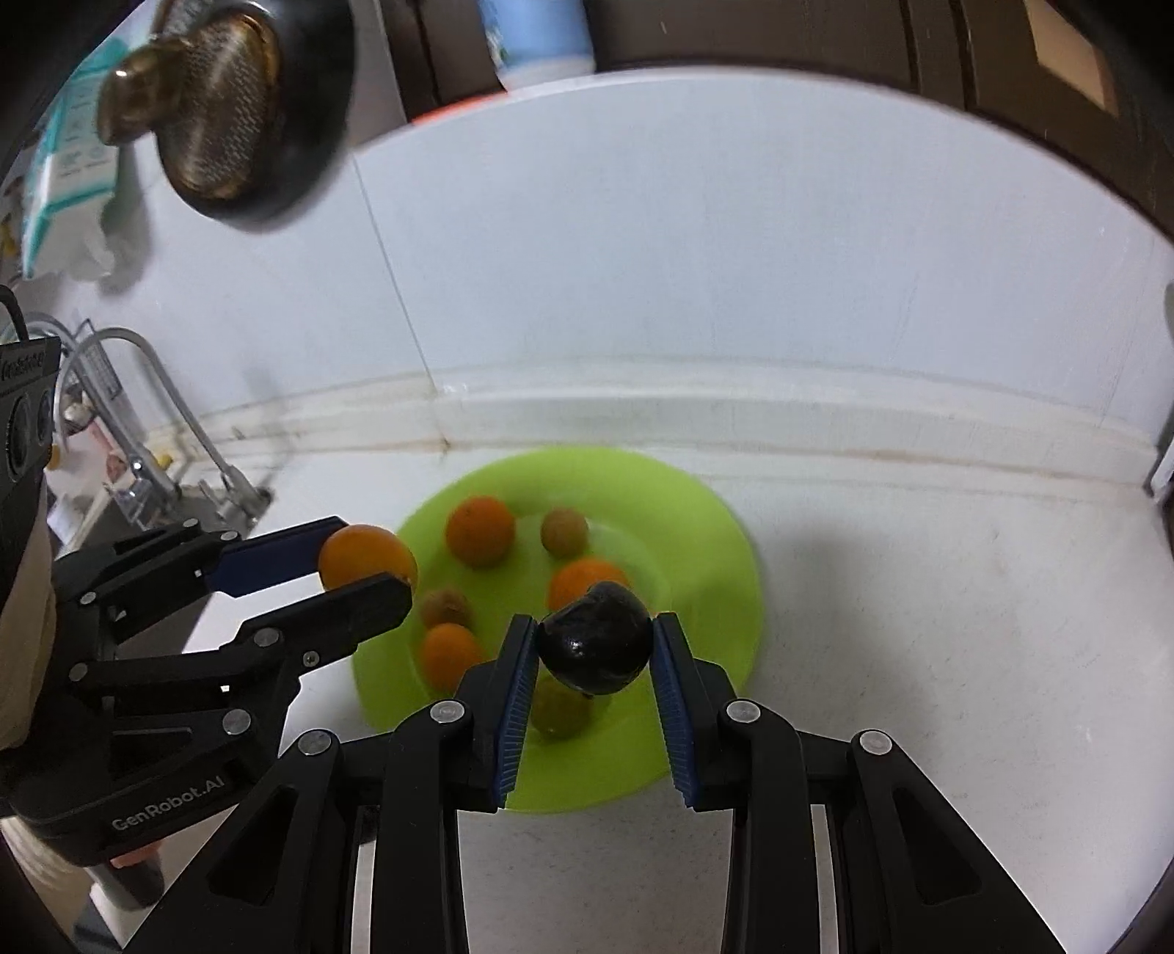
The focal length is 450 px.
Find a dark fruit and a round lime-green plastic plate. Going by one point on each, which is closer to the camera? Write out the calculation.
Dark fruit: at (596, 637), depth ~ 10.6 cm
Round lime-green plastic plate: at (704, 514), depth ~ 24.4 cm
Compare the depths: 10.6 < 24.4
Answer: dark fruit
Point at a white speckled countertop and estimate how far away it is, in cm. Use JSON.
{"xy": [916, 587], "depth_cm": 20.6}
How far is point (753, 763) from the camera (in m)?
0.061
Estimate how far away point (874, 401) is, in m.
0.251
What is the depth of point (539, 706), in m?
0.176
